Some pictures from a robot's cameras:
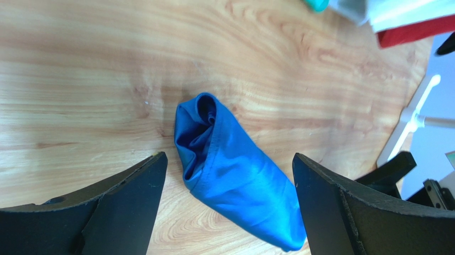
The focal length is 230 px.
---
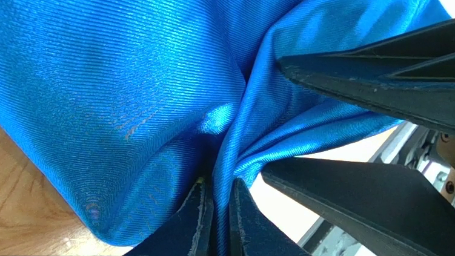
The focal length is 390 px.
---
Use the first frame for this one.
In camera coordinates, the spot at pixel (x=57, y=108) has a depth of 14 cm.
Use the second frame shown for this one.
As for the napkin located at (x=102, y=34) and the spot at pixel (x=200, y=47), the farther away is the spot at pixel (x=200, y=47).
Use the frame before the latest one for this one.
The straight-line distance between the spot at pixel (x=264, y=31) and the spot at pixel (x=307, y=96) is 11 cm.
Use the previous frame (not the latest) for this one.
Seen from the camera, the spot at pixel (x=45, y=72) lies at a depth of 14 cm.
